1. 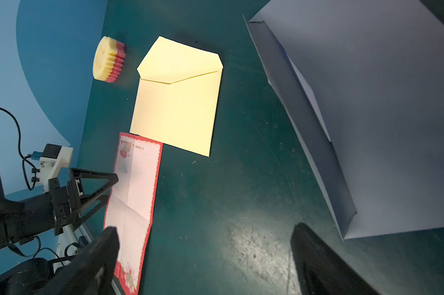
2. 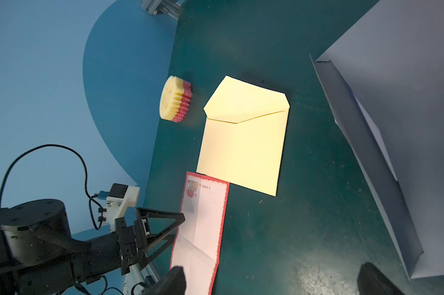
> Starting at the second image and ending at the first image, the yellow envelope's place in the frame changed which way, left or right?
left
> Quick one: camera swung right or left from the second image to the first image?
right
